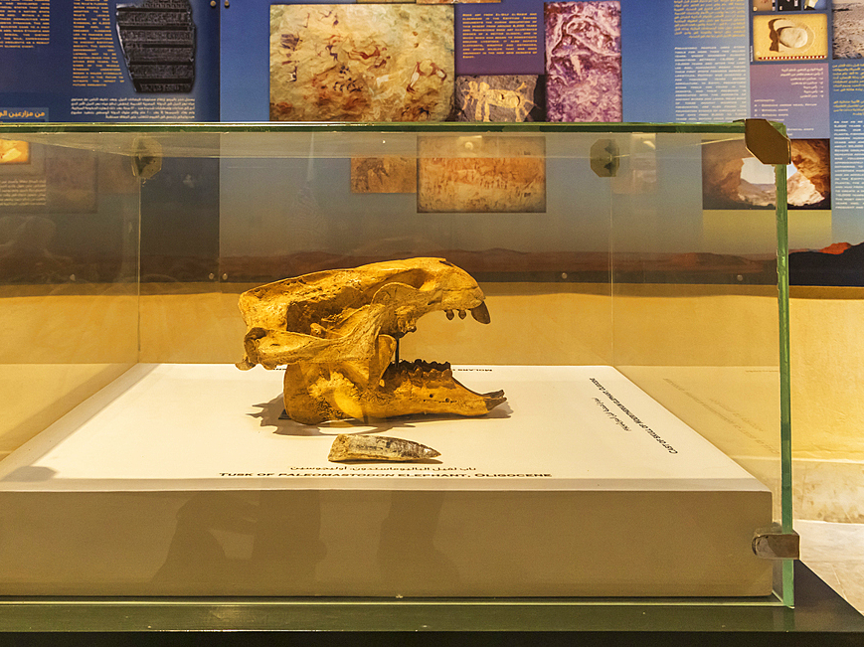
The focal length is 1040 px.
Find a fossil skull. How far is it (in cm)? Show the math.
Location: (361, 340)
Edges: (244, 338), (488, 322)
Apparent size = sqrt((488 - 244)**2 + (338 - 322)**2) = 245 px
Physical size ~ 32.9 cm
Distance from the camera = focal length * physical size / apparent size = 1040 * 32.9 / 245 = 139.7 cm
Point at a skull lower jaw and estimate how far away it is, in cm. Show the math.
Location: (380, 396)
Edges: (284, 390), (503, 394)
Apparent size = sqrt((503 - 284)**2 + (394 - 390)**2) = 219 px
Physical size ~ 29.5 cm
Distance from the camera = focal length * physical size / apparent size = 1040 * 29.5 / 219 = 140.1 cm
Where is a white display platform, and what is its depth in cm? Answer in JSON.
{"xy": [373, 519], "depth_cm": 112.1}
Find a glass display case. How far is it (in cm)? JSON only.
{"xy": [390, 276], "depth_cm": 139.7}
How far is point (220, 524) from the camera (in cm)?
112.1
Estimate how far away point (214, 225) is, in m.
1.410
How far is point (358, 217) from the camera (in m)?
1.353
